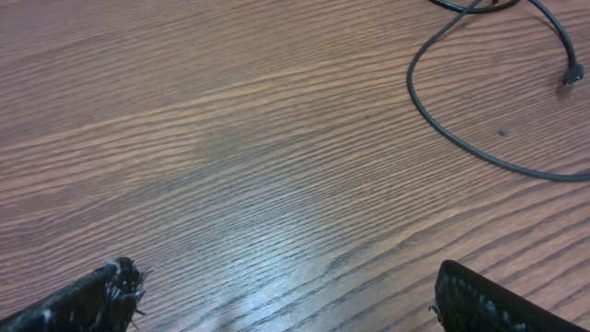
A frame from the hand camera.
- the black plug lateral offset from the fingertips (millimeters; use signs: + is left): -238
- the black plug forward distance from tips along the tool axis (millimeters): 190
